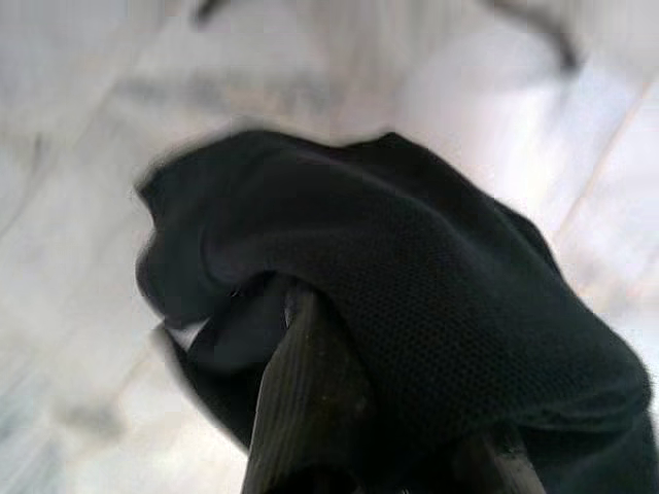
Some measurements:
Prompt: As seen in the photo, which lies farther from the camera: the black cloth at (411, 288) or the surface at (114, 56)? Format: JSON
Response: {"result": "surface at (114, 56)"}

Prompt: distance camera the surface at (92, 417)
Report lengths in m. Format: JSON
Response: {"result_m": 0.667}

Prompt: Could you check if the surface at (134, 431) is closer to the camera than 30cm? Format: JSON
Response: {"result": false}

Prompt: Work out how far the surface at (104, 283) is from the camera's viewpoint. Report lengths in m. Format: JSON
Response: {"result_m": 0.677}

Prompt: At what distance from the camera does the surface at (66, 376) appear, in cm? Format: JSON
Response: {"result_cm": 67.4}

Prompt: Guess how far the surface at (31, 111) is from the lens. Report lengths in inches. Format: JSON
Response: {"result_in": 31.2}

